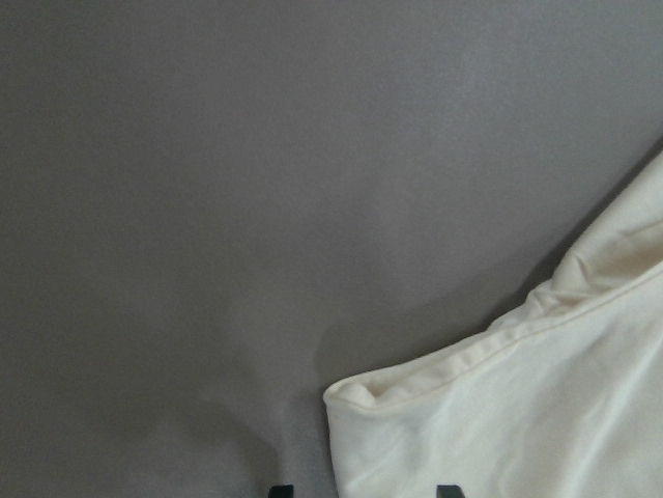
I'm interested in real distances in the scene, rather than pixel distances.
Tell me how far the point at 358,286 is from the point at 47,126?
0.342 feet

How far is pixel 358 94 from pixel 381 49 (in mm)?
18

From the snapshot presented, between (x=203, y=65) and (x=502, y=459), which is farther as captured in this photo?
(x=502, y=459)

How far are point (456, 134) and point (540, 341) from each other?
0.084m

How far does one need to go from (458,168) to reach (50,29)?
133 mm

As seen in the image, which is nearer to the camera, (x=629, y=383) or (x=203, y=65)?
(x=203, y=65)

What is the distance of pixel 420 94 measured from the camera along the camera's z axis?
0.167 meters

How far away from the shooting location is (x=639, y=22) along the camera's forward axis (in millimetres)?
193

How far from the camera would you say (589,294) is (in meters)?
0.190

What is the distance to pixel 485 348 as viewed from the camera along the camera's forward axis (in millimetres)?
175

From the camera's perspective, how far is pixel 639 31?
0.633 ft

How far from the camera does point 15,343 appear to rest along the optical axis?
0.430ft

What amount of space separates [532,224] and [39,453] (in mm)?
180

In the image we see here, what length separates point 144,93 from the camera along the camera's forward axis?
13.8cm

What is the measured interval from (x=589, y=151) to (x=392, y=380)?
0.392 feet

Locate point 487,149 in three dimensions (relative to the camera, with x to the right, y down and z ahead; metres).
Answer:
(0.057, -0.037, 0.177)

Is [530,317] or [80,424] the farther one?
[530,317]

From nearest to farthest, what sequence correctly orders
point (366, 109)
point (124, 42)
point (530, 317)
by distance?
point (124, 42), point (366, 109), point (530, 317)

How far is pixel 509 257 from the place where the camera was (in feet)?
0.601

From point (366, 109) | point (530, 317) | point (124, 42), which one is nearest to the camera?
point (124, 42)

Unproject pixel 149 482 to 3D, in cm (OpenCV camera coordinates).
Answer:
(-5.5, 7.0, 14.6)

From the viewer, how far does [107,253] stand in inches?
5.40

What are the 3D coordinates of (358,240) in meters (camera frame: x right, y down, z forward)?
(0.009, -0.004, 0.164)
